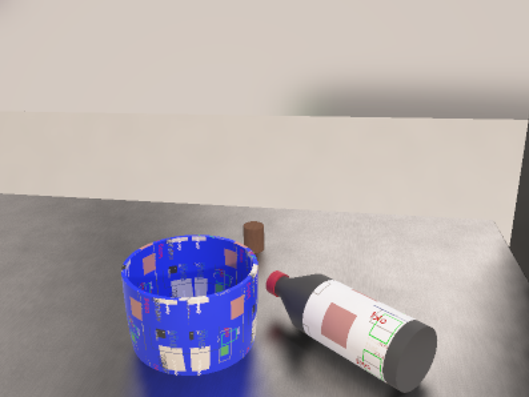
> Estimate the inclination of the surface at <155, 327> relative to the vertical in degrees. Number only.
2
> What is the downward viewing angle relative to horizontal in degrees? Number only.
21
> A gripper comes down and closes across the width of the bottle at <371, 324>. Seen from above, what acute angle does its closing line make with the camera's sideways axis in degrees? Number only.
42
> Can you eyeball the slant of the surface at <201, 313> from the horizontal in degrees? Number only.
89
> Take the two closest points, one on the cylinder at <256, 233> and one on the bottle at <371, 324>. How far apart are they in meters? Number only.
0.139
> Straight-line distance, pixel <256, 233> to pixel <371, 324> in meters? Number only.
0.301
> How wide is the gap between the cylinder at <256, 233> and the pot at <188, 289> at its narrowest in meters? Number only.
0.142
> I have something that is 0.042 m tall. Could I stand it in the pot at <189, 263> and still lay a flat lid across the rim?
Yes.
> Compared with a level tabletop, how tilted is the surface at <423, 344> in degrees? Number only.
90
